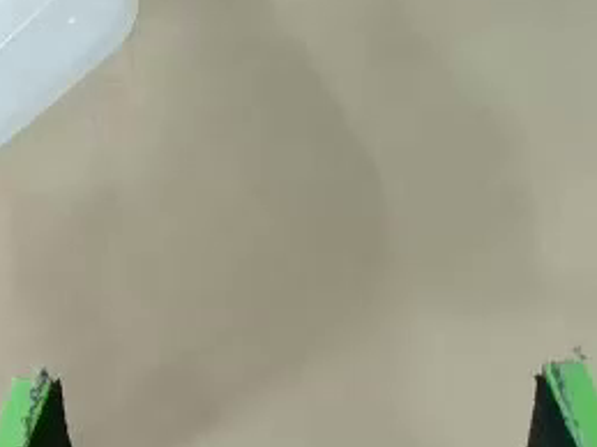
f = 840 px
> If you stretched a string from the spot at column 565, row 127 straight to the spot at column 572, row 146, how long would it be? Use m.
0.006 m
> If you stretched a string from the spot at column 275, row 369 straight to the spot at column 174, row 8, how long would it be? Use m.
0.116 m
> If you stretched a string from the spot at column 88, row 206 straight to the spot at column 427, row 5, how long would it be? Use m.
0.121 m
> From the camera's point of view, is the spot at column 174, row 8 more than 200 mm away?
yes
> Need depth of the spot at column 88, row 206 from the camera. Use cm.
25.4 cm
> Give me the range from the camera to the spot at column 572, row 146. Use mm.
237 mm
